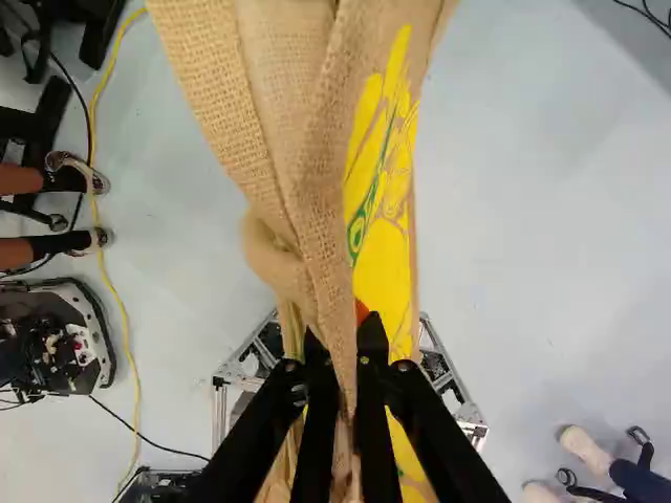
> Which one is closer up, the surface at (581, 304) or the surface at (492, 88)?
the surface at (492, 88)
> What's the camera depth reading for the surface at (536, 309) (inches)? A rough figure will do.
38 in
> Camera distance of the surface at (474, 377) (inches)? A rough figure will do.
42 in
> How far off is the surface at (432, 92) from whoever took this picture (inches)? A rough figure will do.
32 in
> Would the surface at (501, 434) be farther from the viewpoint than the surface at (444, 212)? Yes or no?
yes
